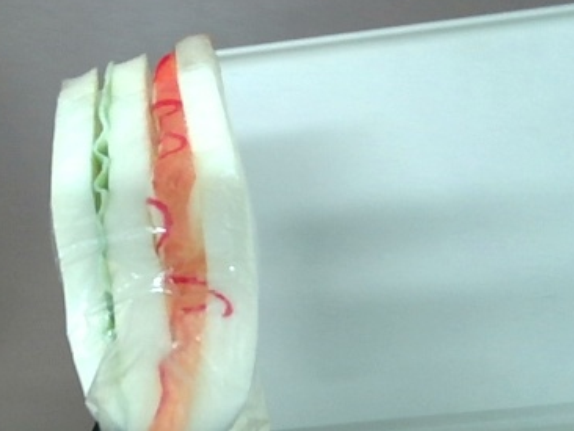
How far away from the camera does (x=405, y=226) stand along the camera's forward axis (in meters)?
0.386

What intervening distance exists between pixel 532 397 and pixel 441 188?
5.93 inches

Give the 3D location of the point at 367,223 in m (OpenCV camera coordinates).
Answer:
(0.049, 0.005, 0.384)

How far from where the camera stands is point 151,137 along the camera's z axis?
15.2 cm

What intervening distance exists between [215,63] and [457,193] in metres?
0.255

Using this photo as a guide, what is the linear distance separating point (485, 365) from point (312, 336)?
0.112 m

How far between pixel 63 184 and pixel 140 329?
44 millimetres

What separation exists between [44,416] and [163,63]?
321 mm

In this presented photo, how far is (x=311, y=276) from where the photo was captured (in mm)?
388

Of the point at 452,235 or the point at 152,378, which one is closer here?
the point at 152,378

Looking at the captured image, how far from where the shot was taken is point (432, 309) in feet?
1.302

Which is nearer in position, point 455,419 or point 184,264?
point 184,264

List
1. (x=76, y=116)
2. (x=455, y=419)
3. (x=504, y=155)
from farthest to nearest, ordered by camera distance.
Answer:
(x=455, y=419) → (x=504, y=155) → (x=76, y=116)

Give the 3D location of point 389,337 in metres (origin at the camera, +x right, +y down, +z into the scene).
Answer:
(0.064, 0.078, 0.399)

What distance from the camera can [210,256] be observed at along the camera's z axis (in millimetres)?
136

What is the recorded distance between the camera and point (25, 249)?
374mm

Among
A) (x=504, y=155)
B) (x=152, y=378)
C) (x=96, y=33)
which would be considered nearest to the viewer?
(x=152, y=378)

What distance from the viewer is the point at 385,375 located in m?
0.403

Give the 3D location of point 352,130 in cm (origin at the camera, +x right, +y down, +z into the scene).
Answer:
(3.8, -5.1, 37.3)

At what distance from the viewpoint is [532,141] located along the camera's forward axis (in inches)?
15.01

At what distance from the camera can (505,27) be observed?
36.8 centimetres

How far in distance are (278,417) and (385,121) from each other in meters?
0.203

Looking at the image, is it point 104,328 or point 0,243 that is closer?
point 104,328
